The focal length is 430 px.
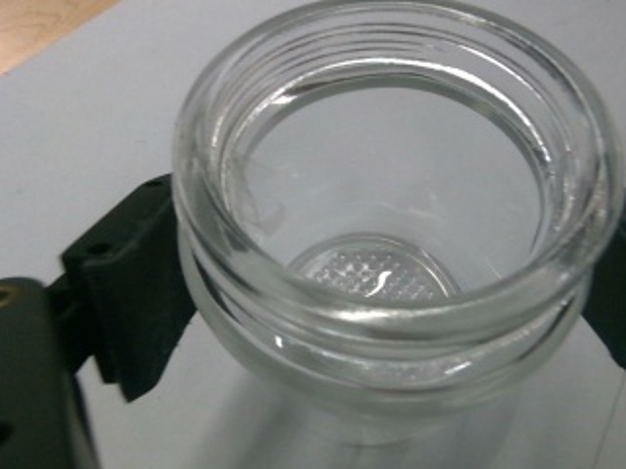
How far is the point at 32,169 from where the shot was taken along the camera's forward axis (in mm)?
194

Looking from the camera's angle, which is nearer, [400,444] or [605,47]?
[400,444]

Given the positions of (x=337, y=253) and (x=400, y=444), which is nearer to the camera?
(x=400, y=444)

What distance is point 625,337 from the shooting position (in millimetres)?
75

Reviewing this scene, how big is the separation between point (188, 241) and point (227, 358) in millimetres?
73

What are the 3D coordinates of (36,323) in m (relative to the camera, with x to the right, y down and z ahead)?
(-0.040, 0.013, 0.065)

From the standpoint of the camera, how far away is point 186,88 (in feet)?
0.704

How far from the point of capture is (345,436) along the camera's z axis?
0.131 m

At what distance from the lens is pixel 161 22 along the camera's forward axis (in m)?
0.243

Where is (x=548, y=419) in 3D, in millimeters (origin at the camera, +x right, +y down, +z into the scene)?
(75, 59, 127)

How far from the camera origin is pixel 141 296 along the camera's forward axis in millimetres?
77

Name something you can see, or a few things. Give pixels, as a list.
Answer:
- clear glass jar (398, 225)

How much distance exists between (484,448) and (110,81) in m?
0.229

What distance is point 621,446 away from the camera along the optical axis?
0.122 meters

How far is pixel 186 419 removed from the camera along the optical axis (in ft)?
0.452

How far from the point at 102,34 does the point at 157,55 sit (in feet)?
0.126

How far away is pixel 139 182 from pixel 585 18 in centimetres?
24.9

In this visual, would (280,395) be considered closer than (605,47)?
Yes
